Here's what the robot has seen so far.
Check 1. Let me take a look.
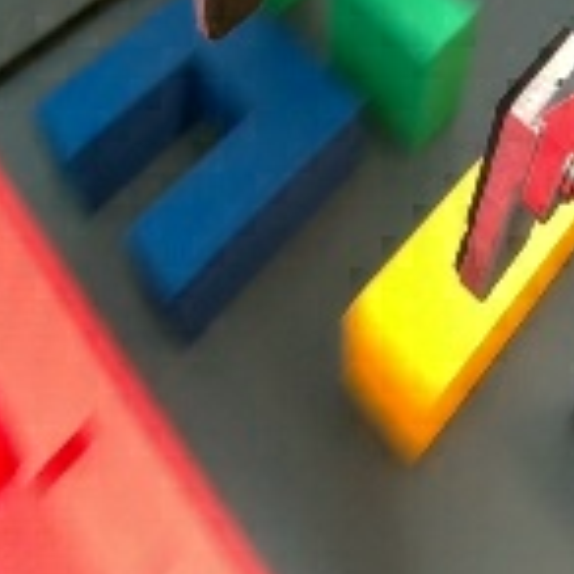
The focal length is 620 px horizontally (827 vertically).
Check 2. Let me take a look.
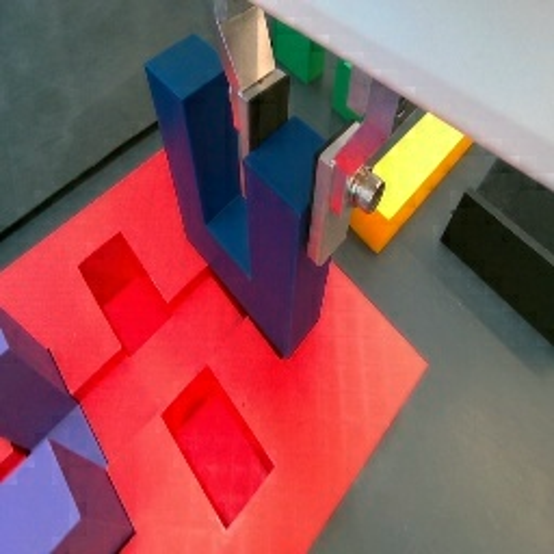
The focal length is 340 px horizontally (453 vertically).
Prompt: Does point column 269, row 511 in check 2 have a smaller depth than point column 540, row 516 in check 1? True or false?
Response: True.

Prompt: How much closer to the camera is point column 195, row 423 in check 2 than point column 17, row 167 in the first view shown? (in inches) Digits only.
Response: 2.1

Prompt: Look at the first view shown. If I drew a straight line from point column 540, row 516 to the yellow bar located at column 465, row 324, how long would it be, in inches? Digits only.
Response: 2.3

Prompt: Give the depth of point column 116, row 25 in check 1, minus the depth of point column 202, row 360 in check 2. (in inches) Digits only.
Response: 4.3

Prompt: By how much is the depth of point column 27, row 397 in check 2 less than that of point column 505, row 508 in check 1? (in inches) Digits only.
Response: 1.7

